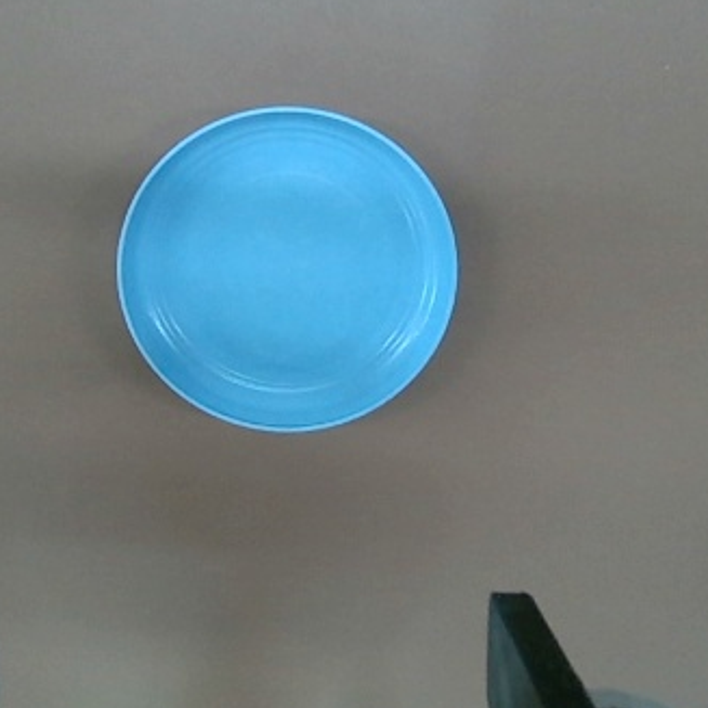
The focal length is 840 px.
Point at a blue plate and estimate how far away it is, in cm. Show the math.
Pixel: (286, 258)
Edge pixels: (118, 269), (455, 269)
Span in pixels = 455 - 118 = 337 px
Actual span ≈ 19.7 cm
Distance = focal length * actual span / span in pixels = 840 * 19.7 / 337 = 49.1 cm
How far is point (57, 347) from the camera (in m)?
0.53
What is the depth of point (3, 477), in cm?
55.4
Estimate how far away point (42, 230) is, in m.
0.50
